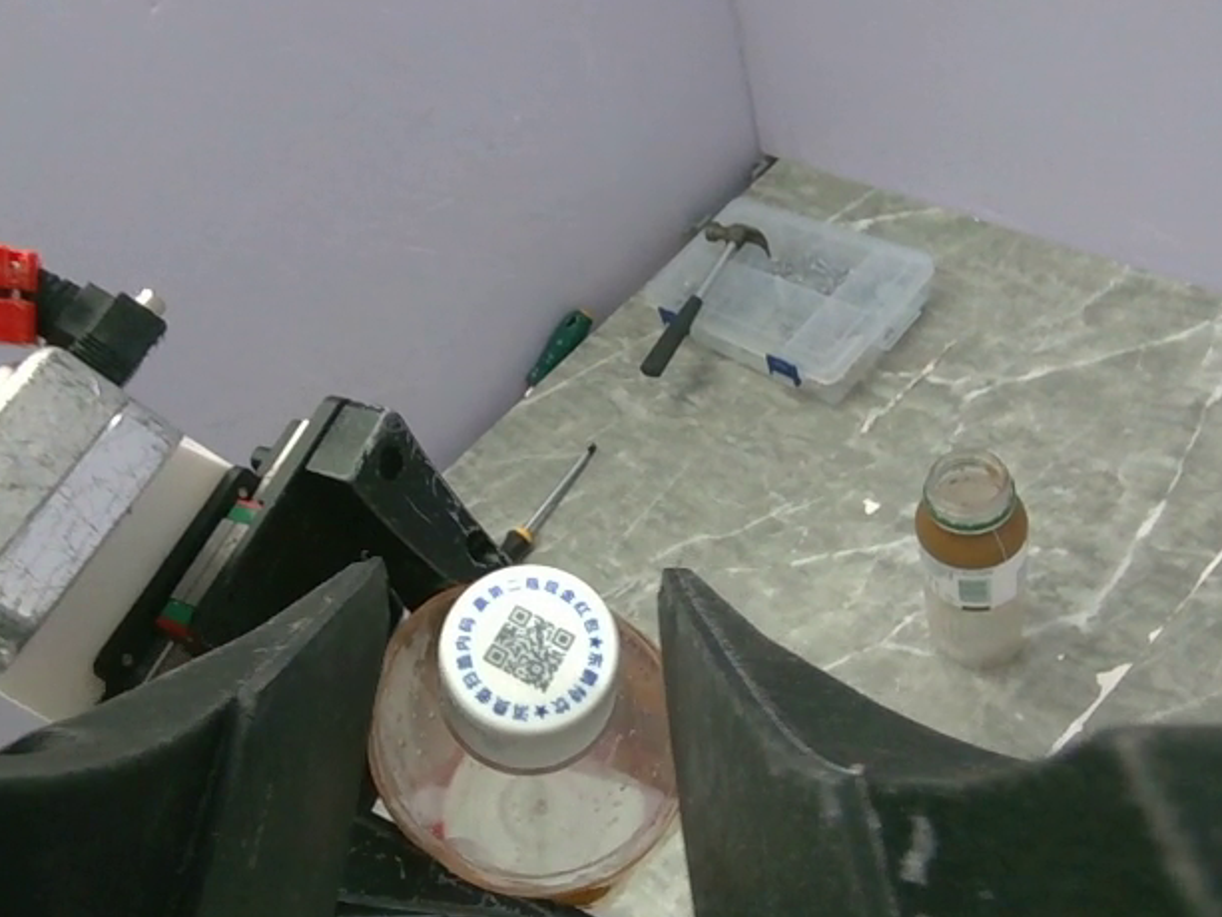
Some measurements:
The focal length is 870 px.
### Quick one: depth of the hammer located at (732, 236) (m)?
Approximately 0.735 m.

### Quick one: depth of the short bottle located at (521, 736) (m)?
Approximately 0.129 m.

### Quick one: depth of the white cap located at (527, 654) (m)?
Approximately 0.134 m.

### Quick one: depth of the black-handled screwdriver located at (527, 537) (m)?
Approximately 0.699 m.

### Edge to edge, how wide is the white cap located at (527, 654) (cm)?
Approximately 2.7 cm.

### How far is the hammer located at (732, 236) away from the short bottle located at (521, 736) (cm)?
Approximately 67.1 cm.

